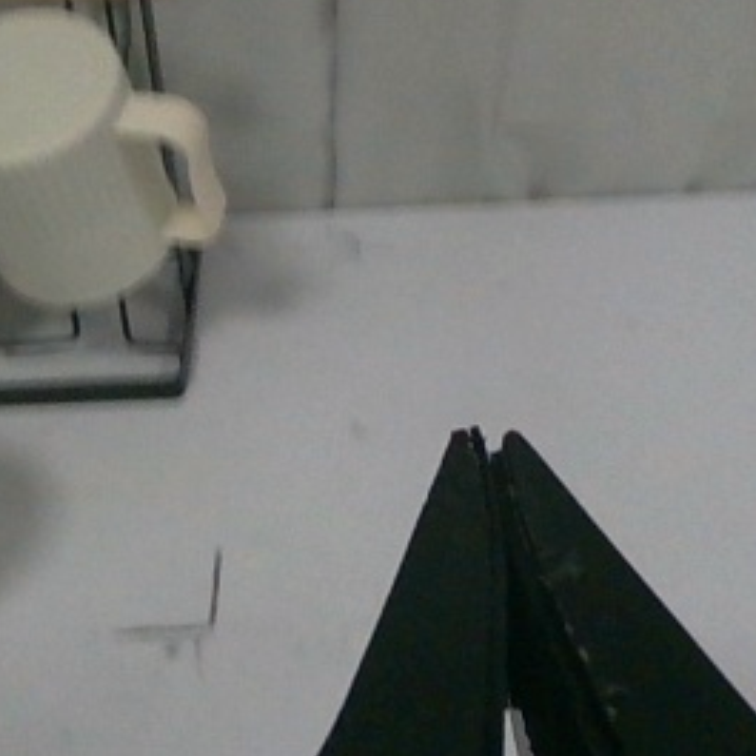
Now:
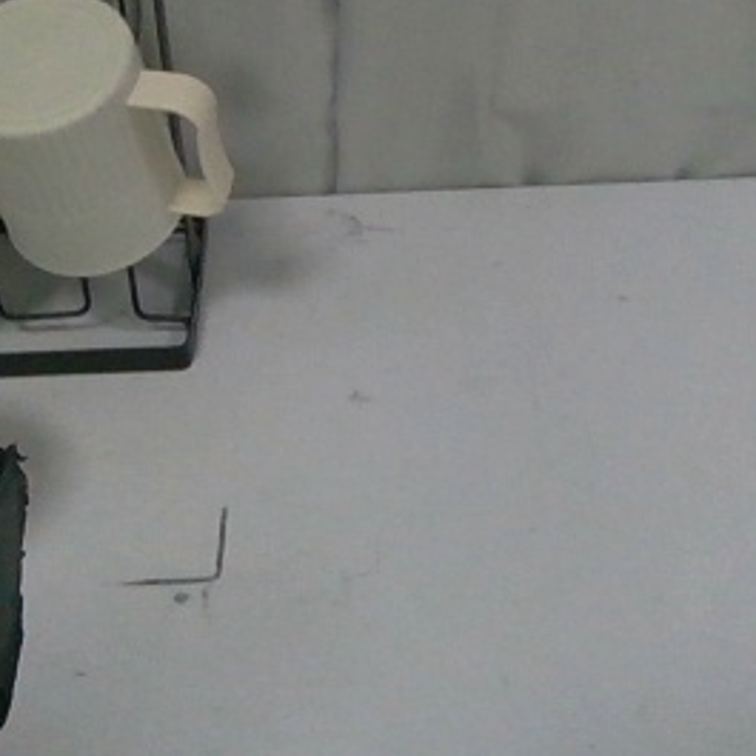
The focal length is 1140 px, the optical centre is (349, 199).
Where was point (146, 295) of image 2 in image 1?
[137, 319]
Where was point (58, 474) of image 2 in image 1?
[44, 513]
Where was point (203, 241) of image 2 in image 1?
[197, 262]
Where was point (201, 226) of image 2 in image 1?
[194, 251]
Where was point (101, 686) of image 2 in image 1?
[89, 746]
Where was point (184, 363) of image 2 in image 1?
[176, 393]
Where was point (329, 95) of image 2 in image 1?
[327, 110]
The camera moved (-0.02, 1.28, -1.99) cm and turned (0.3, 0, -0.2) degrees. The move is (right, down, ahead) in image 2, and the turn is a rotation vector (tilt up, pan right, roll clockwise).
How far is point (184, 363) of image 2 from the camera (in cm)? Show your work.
In image 1: (176, 393)
Lens distortion: small
Without the rotation = (176, 393) rotated by (-0.3, 0, 0.2) degrees = (175, 399)
Parallax in y = 399 − 363 = 36 px
Pixels from centre = 399 − 199 = 200 px
Depth = (focal length × move down − pixels from centre × move ahead) / parallax = (1140 × 1.28 − 200 × (-1.99)) / 36 = (1459.2 − (-398)) / 36 = 1857.2 / 36 = 51.6 cm
